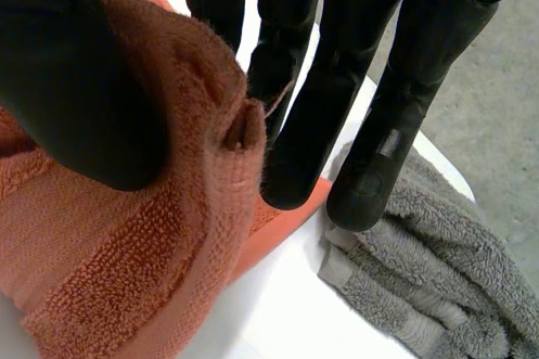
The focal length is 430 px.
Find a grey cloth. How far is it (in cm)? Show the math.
Location: (428, 276)
Opposite edges: (403, 343), (499, 240)
Span in pixels = √((499 - 403)² + (343 - 240)²) = 141 px
Physical span ≈ 9.3 cm
Distance = focal length × physical span / span in pixels = 430 × 9.3 / 141 = 28.4 cm
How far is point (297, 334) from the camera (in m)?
0.254
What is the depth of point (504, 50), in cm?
55.9
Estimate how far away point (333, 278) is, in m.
0.287
